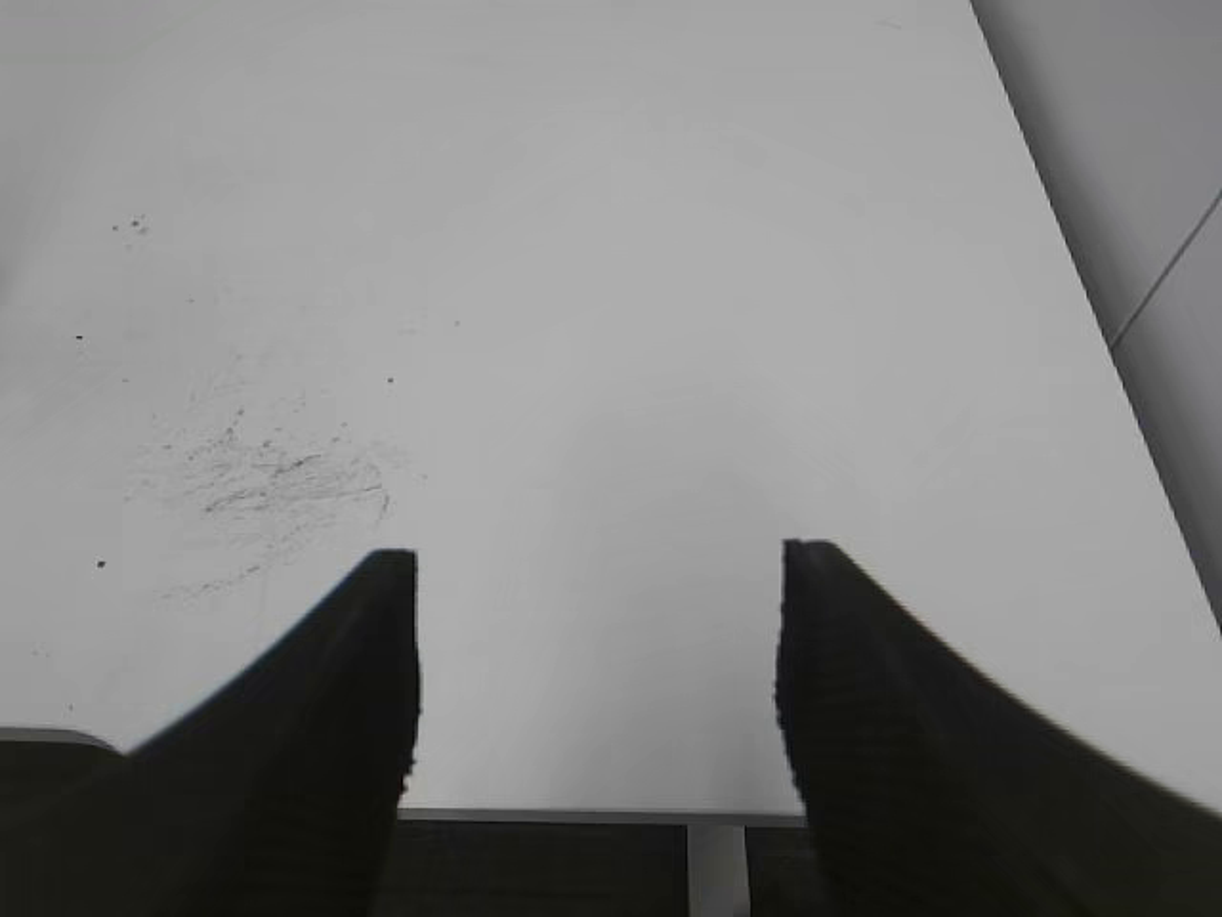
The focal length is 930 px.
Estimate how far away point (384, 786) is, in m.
0.102
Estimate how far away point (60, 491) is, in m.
0.393
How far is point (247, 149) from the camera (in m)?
0.517
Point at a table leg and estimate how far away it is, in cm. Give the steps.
Pixel: (722, 879)
Edge pixels: (688, 871), (747, 871)
Span in pixels = 747 − 688 = 59 px
Actual span ≈ 5.7 cm
Distance = focal length × actual span / span in pixels = 930 × 5.7 / 59 = 89.8 cm
